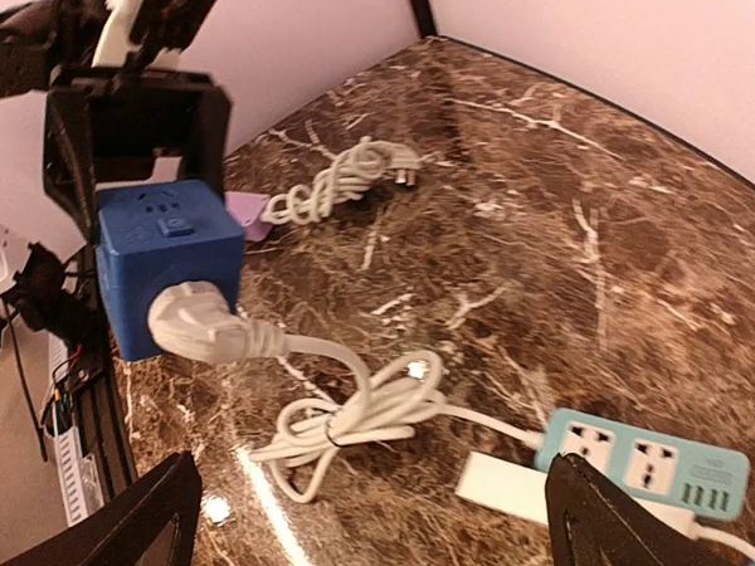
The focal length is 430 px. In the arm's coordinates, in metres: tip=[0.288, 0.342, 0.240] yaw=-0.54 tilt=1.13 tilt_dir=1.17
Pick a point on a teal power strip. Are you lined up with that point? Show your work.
Teal power strip: pixel (668, 469)
Where the gripper would land if lowered straight down: (461, 527)
Gap right in the image: about 0.146 m
Gap up in the image: about 0.011 m
Image right, in the arm's axes = (cos(yaw), sin(yaw)) = (cos(-0.54), sin(-0.54)) = (0.858, -0.514)
Image up, in the arm's axes = (-sin(yaw), cos(yaw)) = (0.514, 0.858)
Move = gap right * image right + gap up * image up = 0.146 * (0.858, -0.514) + 0.011 * (0.514, 0.858) = (0.131, -0.066) m
New position = tip + move = (0.288, 0.342) + (0.131, -0.066) = (0.419, 0.276) m
Length of the move = sqrt(0.131^2 + (-0.066)^2) = 0.147 m
Lined up (within 0.02 m)? 0.147 >= 0.02, so no
